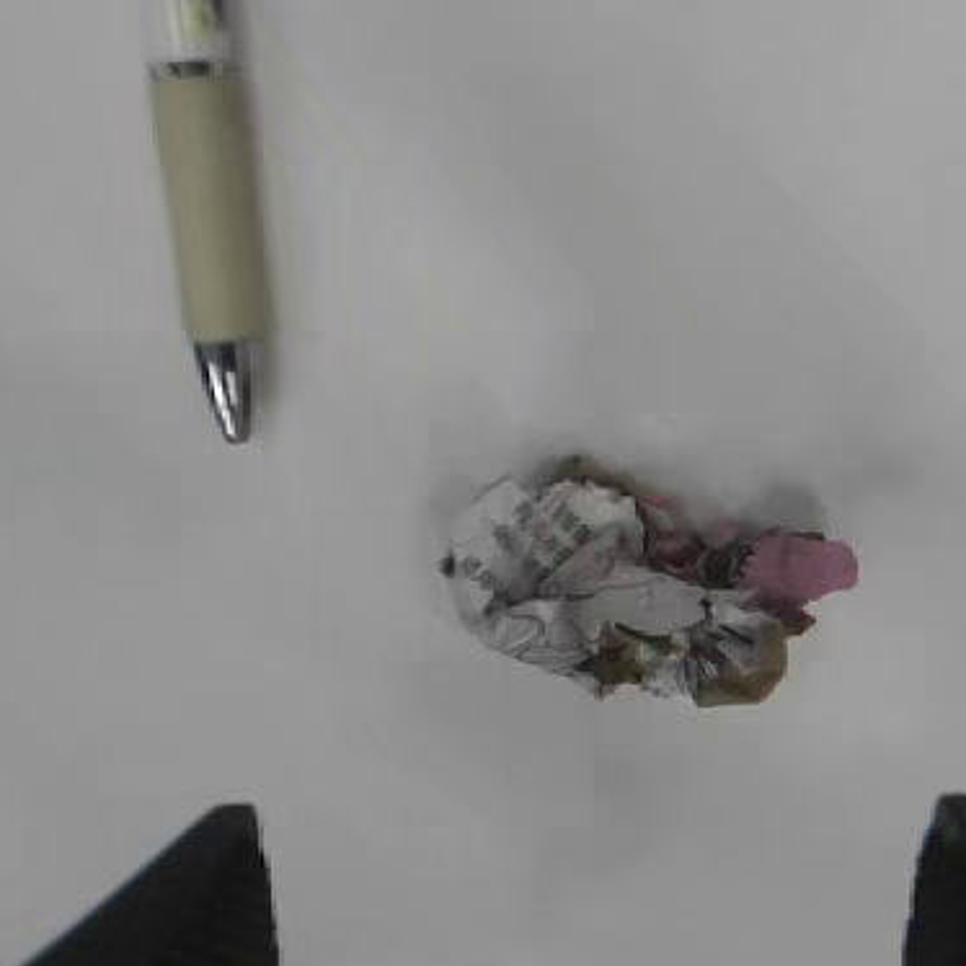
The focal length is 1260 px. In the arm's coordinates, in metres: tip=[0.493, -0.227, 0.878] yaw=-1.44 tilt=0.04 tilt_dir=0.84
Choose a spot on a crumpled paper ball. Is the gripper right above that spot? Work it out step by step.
Crumpled paper ball: at (636, 587)
Where the gripper would land: (590, 533)
Gap right in the image: about 0.007 m
Gap up in the image: about -0.007 m
Image right, in the arm's axes = (cos(yaw), sin(yaw)) = (cos(-1.44), sin(-1.44)) = (0.130, -0.991)
Image up, in the arm's axes = (-sin(yaw), cos(yaw)) = (0.991, 0.130)
Move = gap right * image right + gap up * image up = 0.007 * (0.130, -0.991) + (-0.007) * (0.991, 0.130) = (-0.006, -0.008) m
Target = tip + move = (0.493, -0.227) + (-0.006, -0.008) = (0.487, -0.235) m
Length of the move = sqrt((-0.006)^2 + (-0.008)^2) = 0.010 m
Lined up (within 0.02 m)? 0.010 < 0.02, so yes
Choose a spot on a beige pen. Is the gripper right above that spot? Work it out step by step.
Beige pen: at (202, 223)
Where the gripper would land: (590, 533)
Gap right in the image: about -0.057 m
Gap up in the image: about 0.045 m
Image right, in the arm's axes = (cos(yaw), sin(yaw)) = (cos(-1.44), sin(-1.44)) = (0.130, -0.991)
Image up, in the arm's axes = (-sin(yaw), cos(yaw)) = (0.991, 0.130)
Move = gap right * image right + gap up * image up = -0.057 * (0.130, -0.991) + 0.045 * (0.991, 0.130) = (0.037, 0.062) m
Target = tip + move = (0.493, -0.227) + (0.037, 0.062) = (0.530, -0.165) m
Length of the move = sqrt(0.037^2 + 0.062^2) = 0.072 m
Lined up (within 0.02 m)? 0.072 >= 0.02, so no
